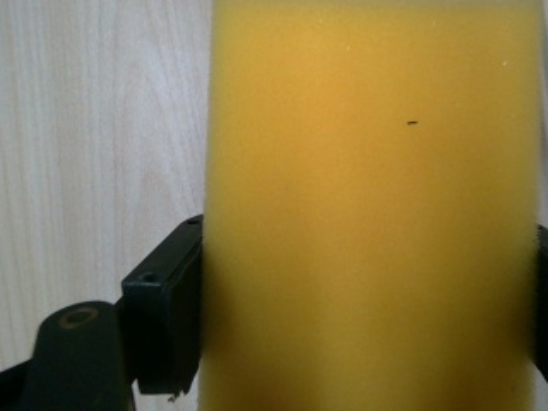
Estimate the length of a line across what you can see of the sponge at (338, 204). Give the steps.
Physical size ≈ 6.1 cm
Endpoints: (206, 201), (534, 209)
Size in pixels = √((534 − 206)² + (209 − 201)²) = 328 px
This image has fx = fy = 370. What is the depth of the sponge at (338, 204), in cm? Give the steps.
Depth = focal length × physical size ÷ size in pixels = 370 × 6.1 ÷ 328 = 6.9 cm
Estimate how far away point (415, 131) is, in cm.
6.3
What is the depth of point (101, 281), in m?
0.145
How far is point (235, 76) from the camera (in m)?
0.066
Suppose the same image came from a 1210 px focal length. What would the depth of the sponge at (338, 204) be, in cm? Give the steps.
Depth = focal length × physical size ÷ size in pixels = 1210 × 6.1 ÷ 328 = 22.5 cm
